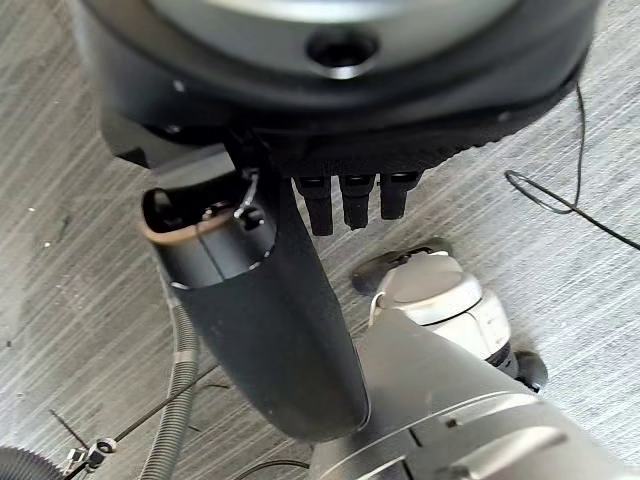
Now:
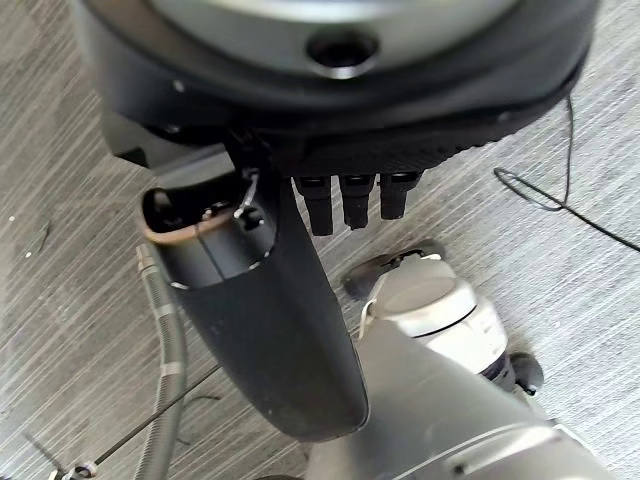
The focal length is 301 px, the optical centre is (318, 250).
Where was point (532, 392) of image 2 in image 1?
[535, 390]
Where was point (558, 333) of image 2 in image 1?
[564, 333]
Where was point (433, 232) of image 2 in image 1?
[441, 230]
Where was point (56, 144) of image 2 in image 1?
[76, 138]
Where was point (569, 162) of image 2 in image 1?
[580, 164]
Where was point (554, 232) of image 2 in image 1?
[562, 233]
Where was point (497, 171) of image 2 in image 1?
[507, 171]
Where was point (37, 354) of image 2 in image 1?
[54, 340]
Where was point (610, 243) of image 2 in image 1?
[618, 245]
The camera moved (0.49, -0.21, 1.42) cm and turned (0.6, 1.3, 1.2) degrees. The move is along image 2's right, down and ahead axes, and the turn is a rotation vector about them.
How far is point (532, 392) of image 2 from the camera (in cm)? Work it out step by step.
In image 1: (535, 390)
Lens distortion: small
Corrected for the turn = (535, 390) rotated by (-0.6, -1.3, -1.2) degrees = (529, 387)
Parallax in y = 387 − 392 = -5 px, too small to triangulate
Depth ≈ 56.9 cm
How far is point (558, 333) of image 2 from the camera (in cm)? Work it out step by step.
In image 1: (564, 333)
Lens distortion: small
Corrected for the turn = (564, 333) rotated by (-0.6, -1.3, -1.2) degrees = (555, 330)
Parallax in x = 555 − 558 = -3 px, too small to triangulate
Depth ≈ 58.4 cm
